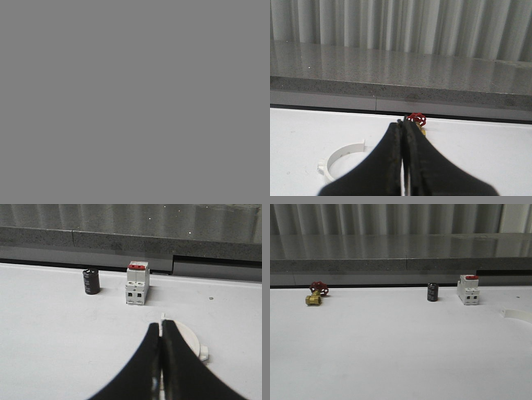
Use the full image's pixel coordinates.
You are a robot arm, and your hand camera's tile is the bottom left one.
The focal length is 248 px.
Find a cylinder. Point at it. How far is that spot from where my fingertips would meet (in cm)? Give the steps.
Where the fingertips would meet: pixel (166, 341), depth ≈ 11.7 cm
Cylinder: pixel (91, 281), depth ≈ 49.8 cm
Forward = object depth − fingertip depth = 49.8 − 11.7 = 38.1 cm
Right of the fingertips ≈ -14.1 cm
Down from the fingertips ≈ -1.4 cm
Straight-line distance = √(forward² + right² + down²) = √(38.1² + (-14.1)² + (-1.4)²) = 40.6 cm
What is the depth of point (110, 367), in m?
0.344
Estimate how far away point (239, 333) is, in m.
0.419
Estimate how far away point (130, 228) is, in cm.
61.0
